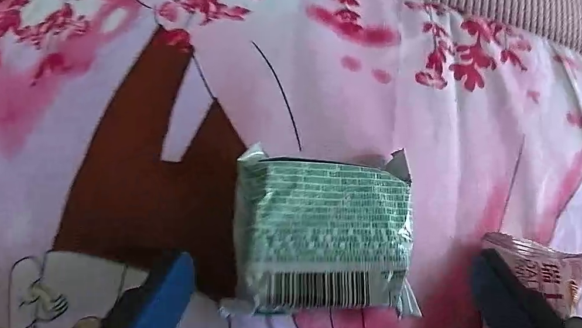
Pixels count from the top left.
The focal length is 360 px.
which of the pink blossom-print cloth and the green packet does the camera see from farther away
The pink blossom-print cloth
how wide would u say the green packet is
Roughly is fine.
0.06 m
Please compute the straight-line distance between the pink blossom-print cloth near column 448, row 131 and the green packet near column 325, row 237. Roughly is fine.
0.09 m
